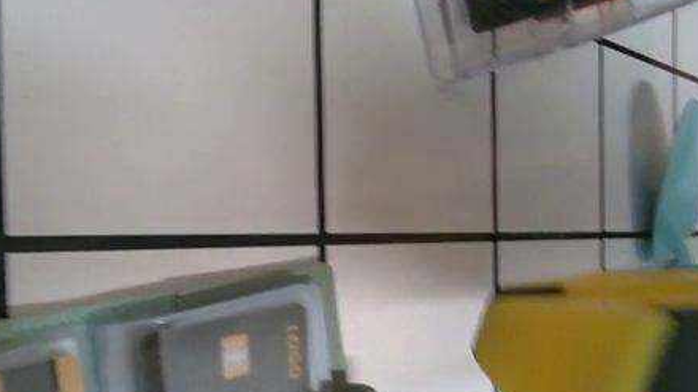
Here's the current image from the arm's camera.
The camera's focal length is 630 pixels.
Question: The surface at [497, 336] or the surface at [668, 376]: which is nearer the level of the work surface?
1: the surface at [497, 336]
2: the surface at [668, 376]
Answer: 1

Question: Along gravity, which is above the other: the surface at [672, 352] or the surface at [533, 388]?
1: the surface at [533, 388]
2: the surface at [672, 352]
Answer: 2

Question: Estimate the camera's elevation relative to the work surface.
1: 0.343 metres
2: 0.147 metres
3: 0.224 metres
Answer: 2

